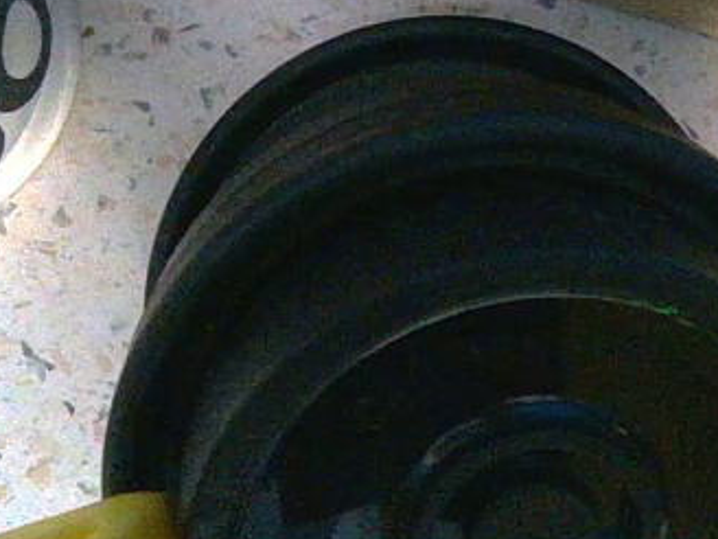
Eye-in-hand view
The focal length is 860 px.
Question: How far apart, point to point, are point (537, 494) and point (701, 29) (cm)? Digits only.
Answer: 8.2

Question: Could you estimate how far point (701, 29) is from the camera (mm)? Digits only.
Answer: 126

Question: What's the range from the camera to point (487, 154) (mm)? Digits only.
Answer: 83

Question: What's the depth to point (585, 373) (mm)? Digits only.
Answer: 81

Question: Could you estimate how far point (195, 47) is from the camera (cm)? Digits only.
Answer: 13.9

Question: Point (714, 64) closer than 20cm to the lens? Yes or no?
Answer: yes

